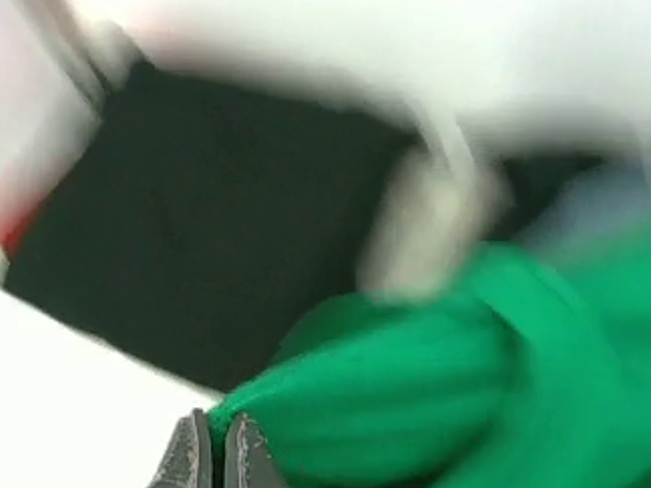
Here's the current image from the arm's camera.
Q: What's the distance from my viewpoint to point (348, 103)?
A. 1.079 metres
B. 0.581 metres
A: B. 0.581 metres
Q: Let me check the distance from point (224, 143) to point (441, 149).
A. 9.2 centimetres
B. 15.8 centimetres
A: B. 15.8 centimetres
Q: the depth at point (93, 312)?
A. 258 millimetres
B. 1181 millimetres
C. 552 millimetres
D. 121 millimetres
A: C. 552 millimetres
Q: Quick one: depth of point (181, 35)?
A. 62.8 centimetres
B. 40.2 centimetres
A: A. 62.8 centimetres
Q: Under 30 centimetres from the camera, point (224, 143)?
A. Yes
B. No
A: B. No
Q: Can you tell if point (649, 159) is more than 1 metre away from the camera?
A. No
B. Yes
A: A. No
